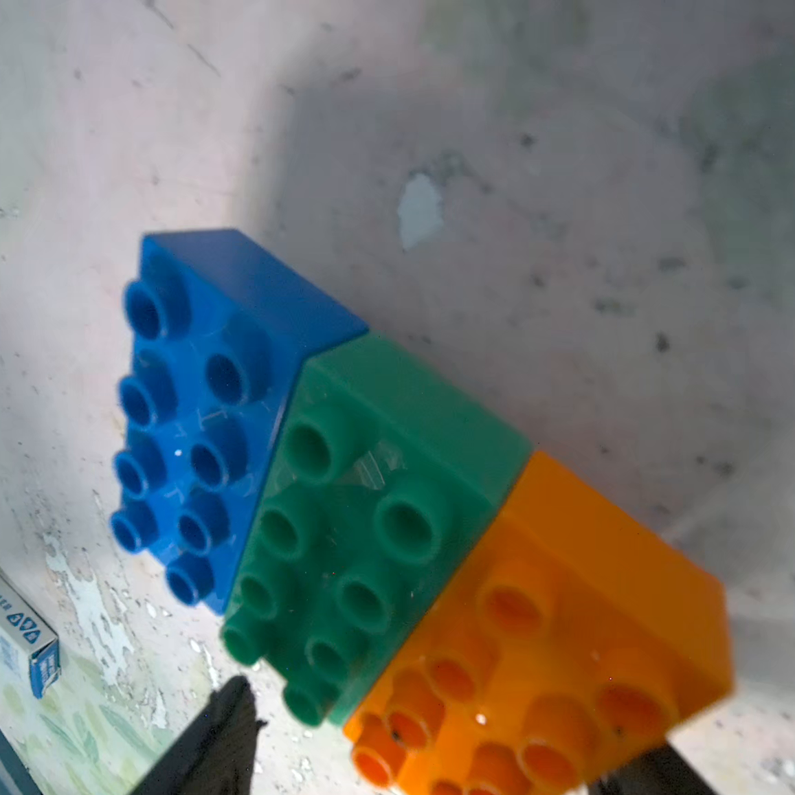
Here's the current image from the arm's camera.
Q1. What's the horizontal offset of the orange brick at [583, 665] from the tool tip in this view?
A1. Just about 2.2 cm to the right.

